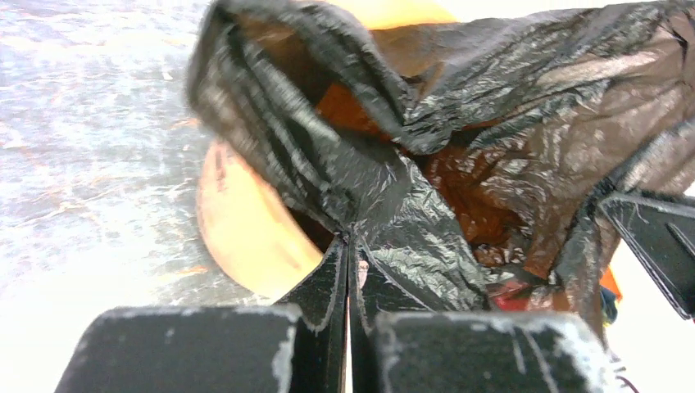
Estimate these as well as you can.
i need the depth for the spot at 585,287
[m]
0.205 meters
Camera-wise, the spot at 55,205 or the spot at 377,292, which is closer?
The spot at 377,292
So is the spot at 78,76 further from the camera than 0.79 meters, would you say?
No
